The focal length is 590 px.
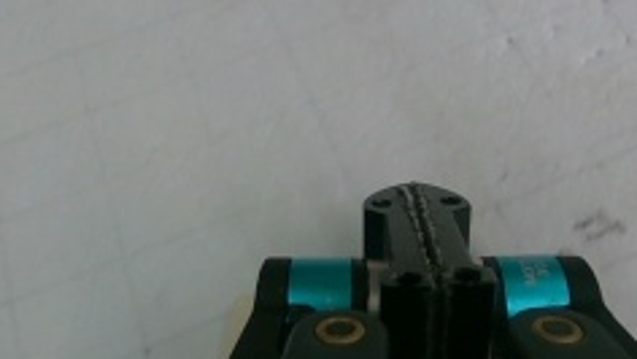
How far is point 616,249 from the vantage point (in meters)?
0.106

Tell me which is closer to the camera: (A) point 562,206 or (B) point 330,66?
(A) point 562,206

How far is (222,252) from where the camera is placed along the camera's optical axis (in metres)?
0.117

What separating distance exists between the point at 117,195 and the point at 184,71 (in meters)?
0.035

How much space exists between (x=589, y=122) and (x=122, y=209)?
10.0 centimetres

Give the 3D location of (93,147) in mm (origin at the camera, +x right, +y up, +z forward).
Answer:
(-50, 7, 135)

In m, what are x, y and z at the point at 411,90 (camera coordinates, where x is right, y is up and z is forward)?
(0.021, 0.020, 0.131)

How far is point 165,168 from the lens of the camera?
129 mm

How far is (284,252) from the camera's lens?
11.5 cm

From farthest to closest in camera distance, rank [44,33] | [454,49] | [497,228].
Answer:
[44,33], [454,49], [497,228]

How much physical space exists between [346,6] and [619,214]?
79mm

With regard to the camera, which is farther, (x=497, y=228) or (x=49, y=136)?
(x=49, y=136)

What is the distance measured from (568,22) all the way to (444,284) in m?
0.090

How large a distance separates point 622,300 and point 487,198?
0.031m

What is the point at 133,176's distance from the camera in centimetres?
13.0

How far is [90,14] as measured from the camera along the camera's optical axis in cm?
15.7

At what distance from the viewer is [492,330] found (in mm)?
73

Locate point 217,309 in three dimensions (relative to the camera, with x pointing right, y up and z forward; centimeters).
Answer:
(-1.9, -2.5, 11.2)

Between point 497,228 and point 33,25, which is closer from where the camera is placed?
point 497,228

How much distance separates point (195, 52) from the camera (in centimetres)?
14.5

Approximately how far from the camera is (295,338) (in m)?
0.064

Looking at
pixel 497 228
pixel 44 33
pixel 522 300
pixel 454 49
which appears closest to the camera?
pixel 522 300
